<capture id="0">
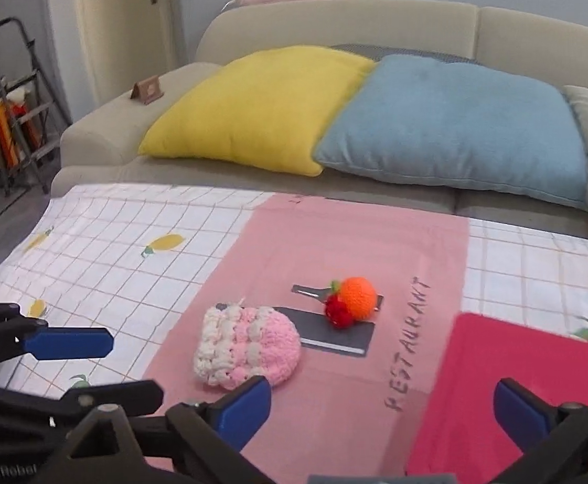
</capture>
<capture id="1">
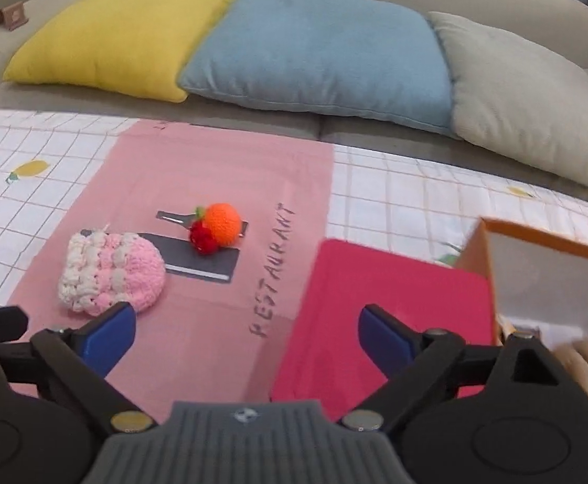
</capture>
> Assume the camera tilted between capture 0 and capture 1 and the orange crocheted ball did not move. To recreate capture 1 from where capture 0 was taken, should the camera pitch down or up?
Down.
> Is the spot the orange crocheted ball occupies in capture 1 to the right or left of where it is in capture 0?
Left.
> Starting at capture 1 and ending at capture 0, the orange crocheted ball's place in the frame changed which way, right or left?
Right.
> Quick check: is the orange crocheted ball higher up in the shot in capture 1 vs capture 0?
Yes.
